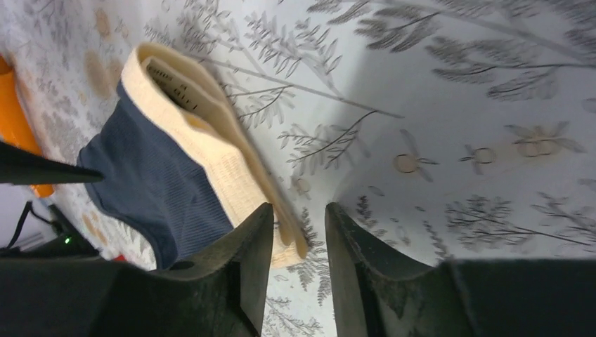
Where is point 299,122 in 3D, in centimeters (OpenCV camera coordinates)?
(-0.1, -2.3, 14.5)

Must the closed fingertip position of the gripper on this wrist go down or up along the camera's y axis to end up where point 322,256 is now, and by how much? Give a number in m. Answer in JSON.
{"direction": "down", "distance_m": 0.029}

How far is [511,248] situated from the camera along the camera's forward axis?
0.355 ft

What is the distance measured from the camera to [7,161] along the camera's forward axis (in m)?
0.204

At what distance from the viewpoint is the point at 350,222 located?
112 millimetres

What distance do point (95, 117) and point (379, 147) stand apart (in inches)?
11.34

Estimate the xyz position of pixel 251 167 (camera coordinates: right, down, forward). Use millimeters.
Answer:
(-27, -2, 165)

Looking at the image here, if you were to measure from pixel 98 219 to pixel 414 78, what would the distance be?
46.0cm

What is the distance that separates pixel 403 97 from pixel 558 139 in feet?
0.158

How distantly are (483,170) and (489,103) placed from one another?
2.3cm

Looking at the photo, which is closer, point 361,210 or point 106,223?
point 361,210

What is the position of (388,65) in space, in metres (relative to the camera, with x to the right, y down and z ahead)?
(0.032, -0.039, 0.110)

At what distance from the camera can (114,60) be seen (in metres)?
0.228

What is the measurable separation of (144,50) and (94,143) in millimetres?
160

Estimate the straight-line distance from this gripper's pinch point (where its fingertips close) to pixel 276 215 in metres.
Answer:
0.020

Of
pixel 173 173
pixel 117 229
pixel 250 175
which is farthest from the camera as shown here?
pixel 117 229

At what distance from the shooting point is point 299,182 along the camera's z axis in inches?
6.28

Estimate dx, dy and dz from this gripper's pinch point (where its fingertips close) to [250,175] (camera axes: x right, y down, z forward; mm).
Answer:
(-26, -17, 12)

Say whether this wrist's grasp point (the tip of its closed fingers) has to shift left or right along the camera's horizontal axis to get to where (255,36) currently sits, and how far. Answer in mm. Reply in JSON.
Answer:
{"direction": "left", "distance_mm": 20}

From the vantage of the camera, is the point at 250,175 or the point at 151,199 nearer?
the point at 250,175

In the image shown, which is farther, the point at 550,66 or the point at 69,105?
the point at 69,105

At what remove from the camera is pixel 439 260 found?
127mm

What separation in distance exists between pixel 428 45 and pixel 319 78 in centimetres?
4.5

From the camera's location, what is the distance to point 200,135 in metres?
0.156

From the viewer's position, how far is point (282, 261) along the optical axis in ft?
0.562

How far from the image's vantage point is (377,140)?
0.407ft

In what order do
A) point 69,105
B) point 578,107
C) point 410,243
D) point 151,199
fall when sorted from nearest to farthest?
point 578,107, point 410,243, point 151,199, point 69,105
